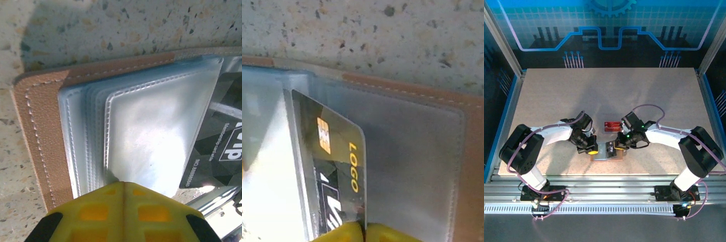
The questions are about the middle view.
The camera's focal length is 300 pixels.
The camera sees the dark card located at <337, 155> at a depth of 11.2cm.
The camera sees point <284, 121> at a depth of 12.8cm.
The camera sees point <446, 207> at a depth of 10.8cm.
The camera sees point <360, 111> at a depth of 11.6cm.
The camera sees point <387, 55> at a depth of 10.3cm.
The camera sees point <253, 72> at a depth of 13.0cm.
